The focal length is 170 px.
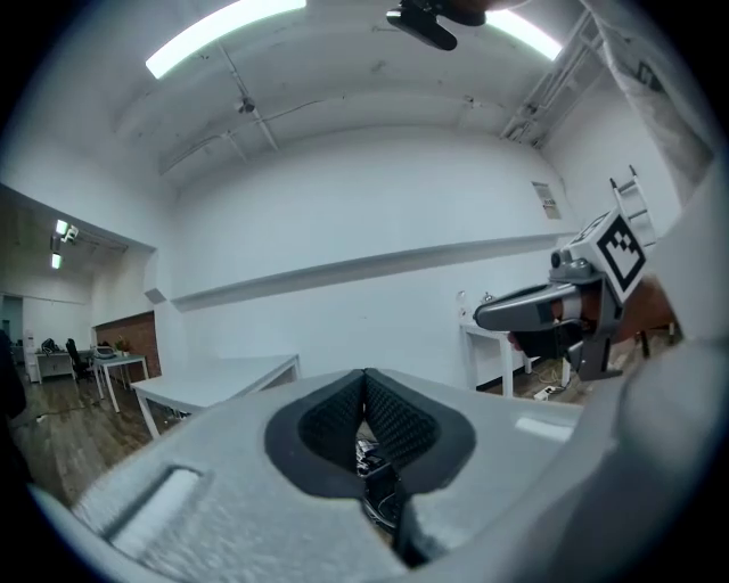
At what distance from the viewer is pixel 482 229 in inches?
57.10

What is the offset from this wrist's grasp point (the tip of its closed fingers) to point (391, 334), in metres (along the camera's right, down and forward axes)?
(0.239, 0.366, 1.392)

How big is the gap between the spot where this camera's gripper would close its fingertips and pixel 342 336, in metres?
1.471

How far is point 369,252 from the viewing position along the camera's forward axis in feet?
4.727

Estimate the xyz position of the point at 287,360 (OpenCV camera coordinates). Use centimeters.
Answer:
(-63.7, 61.1, 130.9)

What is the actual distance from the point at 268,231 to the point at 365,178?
1.076m

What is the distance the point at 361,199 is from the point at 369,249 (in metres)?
0.504

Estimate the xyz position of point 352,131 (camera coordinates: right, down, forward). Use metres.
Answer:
(-0.132, -1.841, 1.608)

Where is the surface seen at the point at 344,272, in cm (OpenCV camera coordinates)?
(-17.8, -13.9, 157.6)

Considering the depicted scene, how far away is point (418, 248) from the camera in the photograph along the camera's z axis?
1441 millimetres

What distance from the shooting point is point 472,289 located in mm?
1522

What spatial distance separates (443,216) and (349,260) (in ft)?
3.204

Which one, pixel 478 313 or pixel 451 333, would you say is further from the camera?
pixel 451 333

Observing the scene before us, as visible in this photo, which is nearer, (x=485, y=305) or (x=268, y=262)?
(x=485, y=305)

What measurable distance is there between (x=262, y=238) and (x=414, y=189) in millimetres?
1536

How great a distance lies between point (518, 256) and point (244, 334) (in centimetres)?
311.6

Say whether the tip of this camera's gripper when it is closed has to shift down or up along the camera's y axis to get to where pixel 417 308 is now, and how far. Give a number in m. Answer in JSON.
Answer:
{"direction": "down", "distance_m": 0.133}

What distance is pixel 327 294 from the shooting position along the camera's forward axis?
1.559 meters

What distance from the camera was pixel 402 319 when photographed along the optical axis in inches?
59.58

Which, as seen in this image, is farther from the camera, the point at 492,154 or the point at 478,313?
the point at 492,154

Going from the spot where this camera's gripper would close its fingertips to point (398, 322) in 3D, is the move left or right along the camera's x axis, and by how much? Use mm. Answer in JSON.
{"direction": "right", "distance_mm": 301}

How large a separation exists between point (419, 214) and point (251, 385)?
1813 millimetres

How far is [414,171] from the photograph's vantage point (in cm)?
152.6

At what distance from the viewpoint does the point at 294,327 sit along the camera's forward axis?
5.038ft

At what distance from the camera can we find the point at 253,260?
1.462 m
